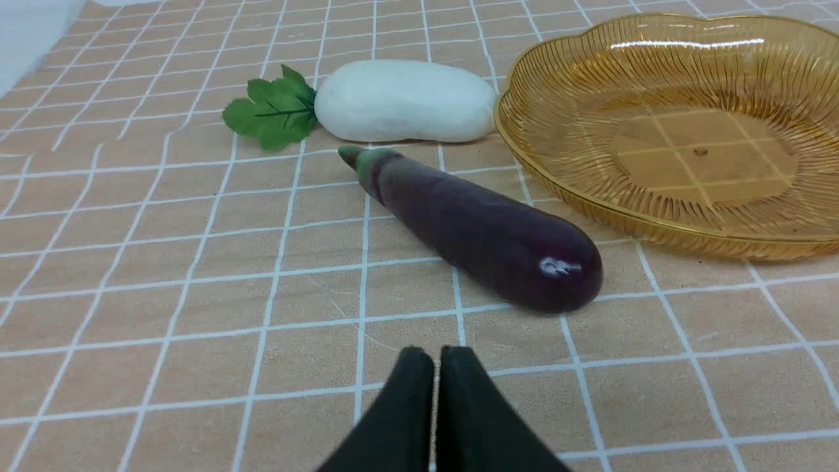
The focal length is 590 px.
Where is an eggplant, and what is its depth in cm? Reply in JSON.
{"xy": [528, 256], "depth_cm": 24.5}
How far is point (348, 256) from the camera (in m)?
0.32
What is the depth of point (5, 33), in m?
0.62
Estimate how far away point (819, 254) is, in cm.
25.9
